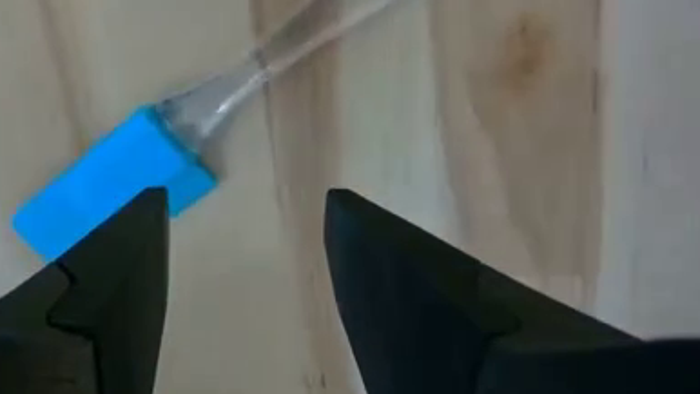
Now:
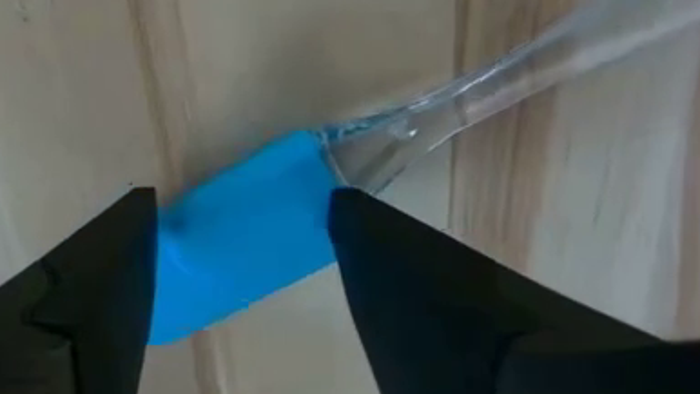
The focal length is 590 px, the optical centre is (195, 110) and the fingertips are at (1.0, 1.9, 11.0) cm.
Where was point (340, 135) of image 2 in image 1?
[174, 102]
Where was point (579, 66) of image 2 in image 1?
[343, 25]
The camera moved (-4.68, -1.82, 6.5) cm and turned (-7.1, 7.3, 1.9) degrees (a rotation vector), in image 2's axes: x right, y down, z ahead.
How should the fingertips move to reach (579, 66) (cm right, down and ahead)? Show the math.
Same point in image 1: (343, 25)
Lens distortion: small
With the camera's turn undone = (343, 25) rotated by (7.1, -7.3, -1.9) degrees = (264, -52)
Disparity in x = 264 - 579 = -315 px
Pixels from centre = 264 - 195 = 69 px
Depth = (focal length * move right - pixels from centre * move ahead) / disparity = (590 * (-4.68) - 69 * 6.5) / (-315) = (-2761.2 - 448.5) / (-315) = -3209.7 / (-315) = 10.2 cm
Right of the camera = (x - centre x) * depth / focal length = (579 - 195) * 10.2 / 590 = 6.6 cm
Down from the camera = (y - centre y) * depth / focal length = (66 - 110) * 10.2 / 590 = -0.8 cm
Offset = (right, down, depth) - fingertips = (6.6, -0.8, 10.2) - (1.0, 1.9, 11.0) = (5.6, -2.7, -0.8) cm
Between the fingers? no
